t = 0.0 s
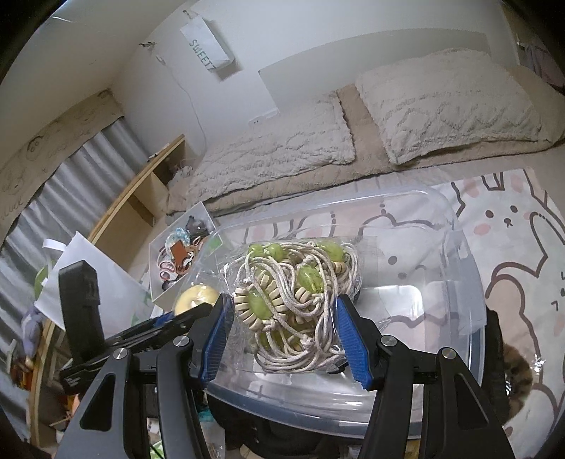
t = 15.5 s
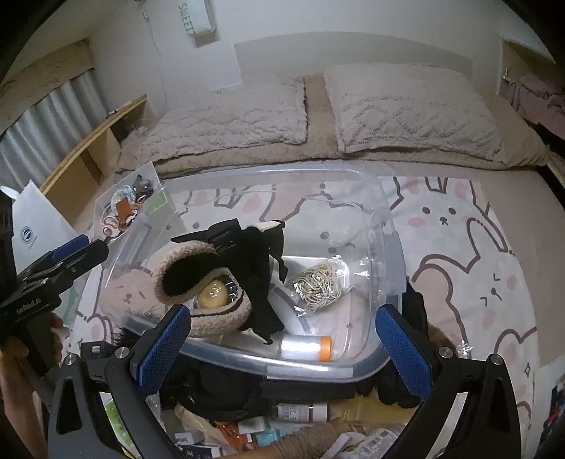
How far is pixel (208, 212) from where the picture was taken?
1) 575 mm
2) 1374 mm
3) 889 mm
1
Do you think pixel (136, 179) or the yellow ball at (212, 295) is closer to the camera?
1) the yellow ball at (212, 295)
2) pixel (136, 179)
1
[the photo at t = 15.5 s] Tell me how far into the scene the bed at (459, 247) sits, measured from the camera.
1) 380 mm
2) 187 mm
1
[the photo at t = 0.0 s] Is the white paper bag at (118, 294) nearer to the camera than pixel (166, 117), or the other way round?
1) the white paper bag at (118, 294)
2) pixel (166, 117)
1
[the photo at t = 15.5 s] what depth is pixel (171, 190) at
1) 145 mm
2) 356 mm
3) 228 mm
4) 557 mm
2
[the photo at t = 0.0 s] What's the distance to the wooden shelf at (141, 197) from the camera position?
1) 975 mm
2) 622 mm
1
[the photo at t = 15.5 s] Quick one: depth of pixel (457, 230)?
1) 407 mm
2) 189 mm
1
